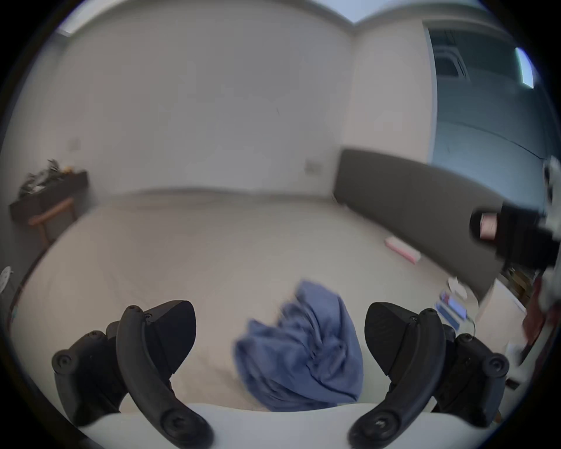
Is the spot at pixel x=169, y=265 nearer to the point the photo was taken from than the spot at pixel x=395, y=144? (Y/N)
Y.

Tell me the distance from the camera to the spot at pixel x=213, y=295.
About 15.3 in.

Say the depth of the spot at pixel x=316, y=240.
About 29.5 in.

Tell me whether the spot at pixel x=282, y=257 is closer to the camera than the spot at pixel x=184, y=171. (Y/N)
Y.

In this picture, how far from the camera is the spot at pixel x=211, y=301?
About 14.6 in.

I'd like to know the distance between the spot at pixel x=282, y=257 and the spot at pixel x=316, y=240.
About 8.8 in.

